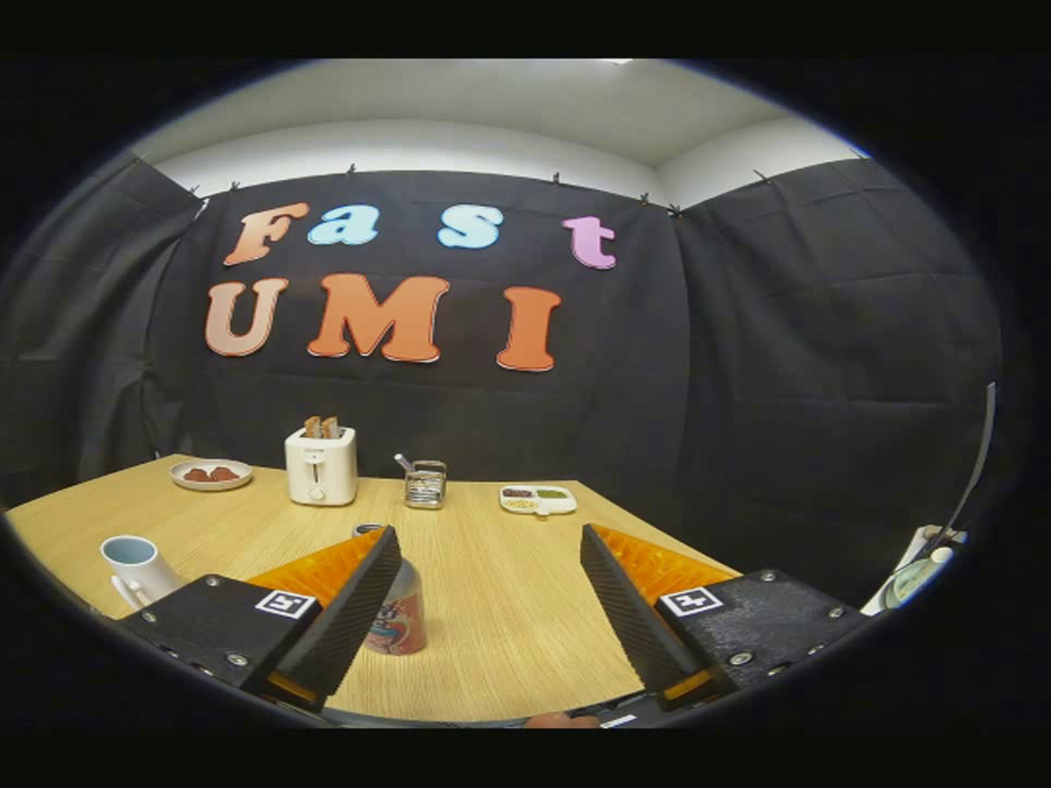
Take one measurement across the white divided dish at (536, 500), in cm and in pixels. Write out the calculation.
Physical size ≈ 17.2 cm
Edges: (499, 500), (576, 500)
Apparent size = 576 − 499 = 77 px
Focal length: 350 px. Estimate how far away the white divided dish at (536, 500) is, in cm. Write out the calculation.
Depth = focal length × physical size / apparent size = 350 × 17.2 / 77 = 78.2 cm
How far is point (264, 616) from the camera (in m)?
0.058
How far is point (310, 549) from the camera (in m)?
0.459
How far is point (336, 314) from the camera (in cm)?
93.9
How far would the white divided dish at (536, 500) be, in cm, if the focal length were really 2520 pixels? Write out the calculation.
Depth = focal length × physical size / apparent size = 2520 × 17.2 / 77 = 562.9 cm
